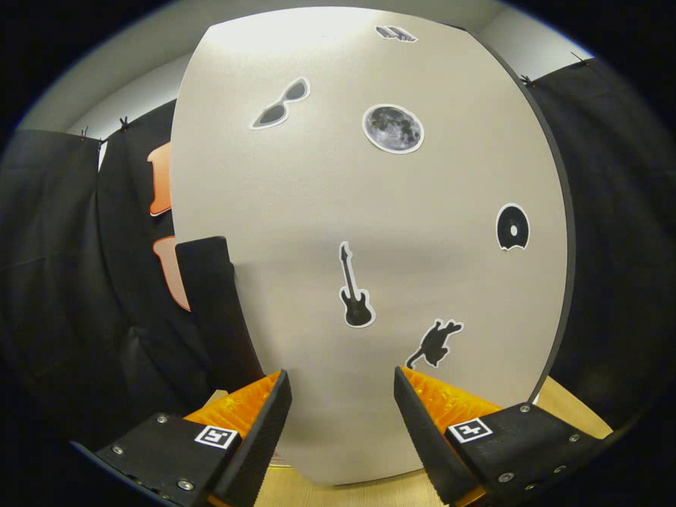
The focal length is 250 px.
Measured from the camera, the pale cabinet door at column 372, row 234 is 14 cm away.
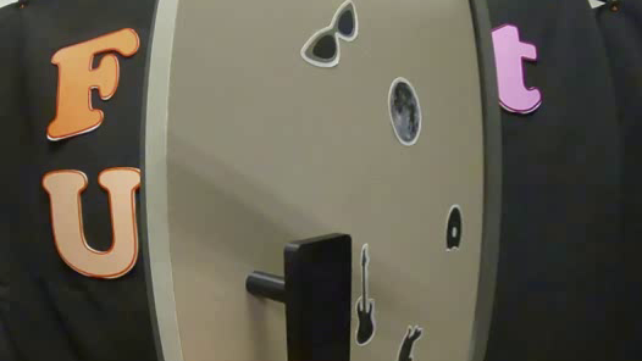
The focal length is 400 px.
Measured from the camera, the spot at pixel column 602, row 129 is 36 cm away.
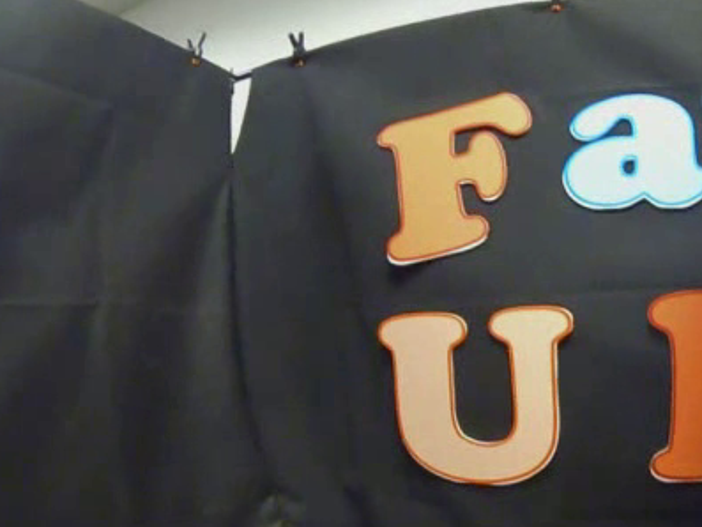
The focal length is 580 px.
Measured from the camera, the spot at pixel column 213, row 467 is 94 cm away.
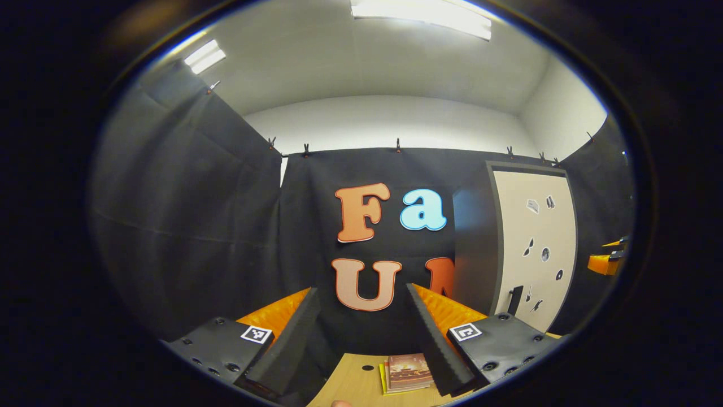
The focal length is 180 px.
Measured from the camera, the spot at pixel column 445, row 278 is 71 cm away.
